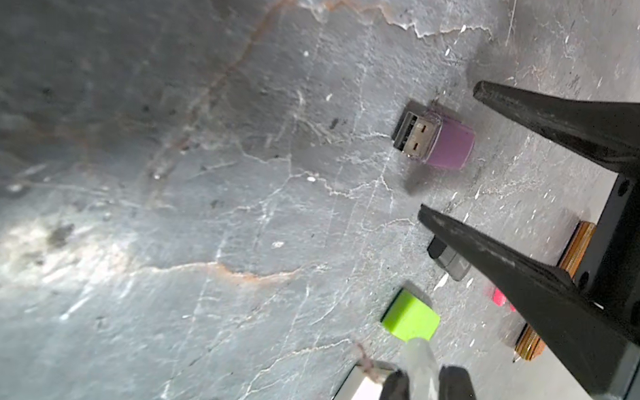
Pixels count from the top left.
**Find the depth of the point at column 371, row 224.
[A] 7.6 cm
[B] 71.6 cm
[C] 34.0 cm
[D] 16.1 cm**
D

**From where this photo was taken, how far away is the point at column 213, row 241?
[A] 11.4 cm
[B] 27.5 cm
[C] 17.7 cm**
A

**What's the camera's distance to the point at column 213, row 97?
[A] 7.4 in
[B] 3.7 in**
B

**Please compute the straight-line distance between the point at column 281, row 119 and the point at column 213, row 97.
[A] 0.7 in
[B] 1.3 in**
A

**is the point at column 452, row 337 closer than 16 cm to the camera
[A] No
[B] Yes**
A

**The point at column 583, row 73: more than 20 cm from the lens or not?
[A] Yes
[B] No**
A

